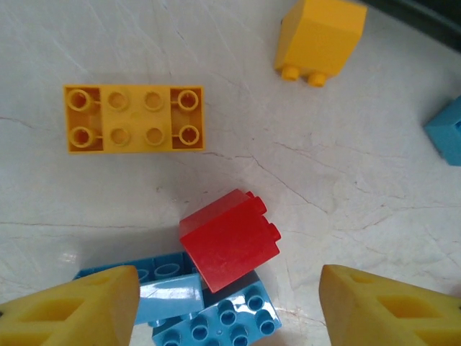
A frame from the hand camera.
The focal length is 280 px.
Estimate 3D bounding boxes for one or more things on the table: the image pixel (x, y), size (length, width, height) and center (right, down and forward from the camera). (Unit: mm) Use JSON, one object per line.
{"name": "yellow toy block", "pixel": [101, 119], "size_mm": [62, 31, 23], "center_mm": [-45, -26, 139]}

